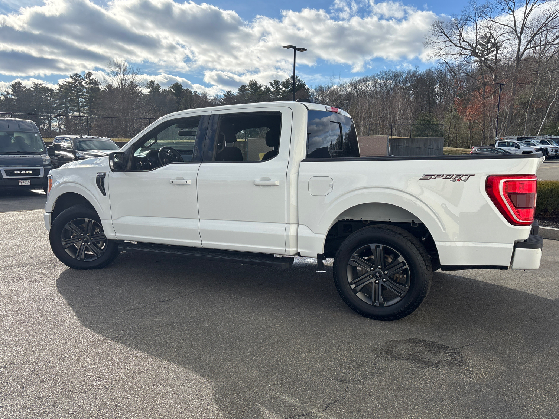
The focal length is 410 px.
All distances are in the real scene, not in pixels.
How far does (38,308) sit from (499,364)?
13.9ft

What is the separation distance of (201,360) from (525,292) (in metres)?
3.77

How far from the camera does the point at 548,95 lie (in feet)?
156

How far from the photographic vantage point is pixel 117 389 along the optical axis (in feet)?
9.01

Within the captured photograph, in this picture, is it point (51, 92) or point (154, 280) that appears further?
point (51, 92)

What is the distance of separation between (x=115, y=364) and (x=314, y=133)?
2826mm

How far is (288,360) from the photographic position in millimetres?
3118

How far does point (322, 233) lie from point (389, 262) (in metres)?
0.69

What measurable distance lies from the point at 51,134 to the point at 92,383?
28.2m

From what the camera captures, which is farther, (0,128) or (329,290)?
(0,128)

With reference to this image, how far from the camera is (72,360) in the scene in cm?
312

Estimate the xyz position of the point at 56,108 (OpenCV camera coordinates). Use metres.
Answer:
(-35.21, -15.97, 64.18)

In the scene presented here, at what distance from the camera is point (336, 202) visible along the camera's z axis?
12.7ft

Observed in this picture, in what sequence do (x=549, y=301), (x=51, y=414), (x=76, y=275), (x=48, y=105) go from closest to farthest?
(x=51, y=414) < (x=549, y=301) < (x=76, y=275) < (x=48, y=105)

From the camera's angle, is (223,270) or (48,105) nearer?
(223,270)

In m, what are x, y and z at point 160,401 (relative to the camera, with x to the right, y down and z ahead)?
(-0.76, 1.23, 2.60)

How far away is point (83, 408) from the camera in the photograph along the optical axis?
2541 mm

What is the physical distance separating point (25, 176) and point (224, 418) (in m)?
13.0

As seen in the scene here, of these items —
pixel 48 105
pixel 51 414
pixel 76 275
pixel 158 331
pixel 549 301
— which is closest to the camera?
pixel 51 414

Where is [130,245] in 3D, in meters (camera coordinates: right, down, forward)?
(-1.86, 0.44, 5.06)

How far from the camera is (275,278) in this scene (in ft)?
16.8

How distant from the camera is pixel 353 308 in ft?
12.8

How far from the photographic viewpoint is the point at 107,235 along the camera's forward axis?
5.09 m
